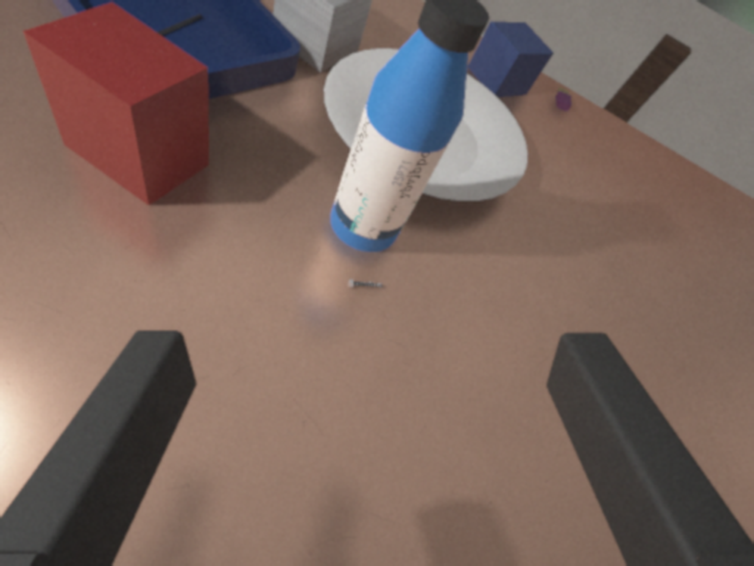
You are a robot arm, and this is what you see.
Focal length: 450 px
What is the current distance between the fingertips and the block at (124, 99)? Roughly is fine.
192 mm
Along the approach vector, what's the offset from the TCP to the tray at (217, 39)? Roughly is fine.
337 mm
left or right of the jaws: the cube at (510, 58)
Right
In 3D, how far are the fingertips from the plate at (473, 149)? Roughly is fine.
325 mm
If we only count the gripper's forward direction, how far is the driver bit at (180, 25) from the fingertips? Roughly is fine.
333 mm
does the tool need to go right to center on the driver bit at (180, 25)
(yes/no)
No
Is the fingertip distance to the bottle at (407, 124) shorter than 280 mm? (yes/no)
Yes
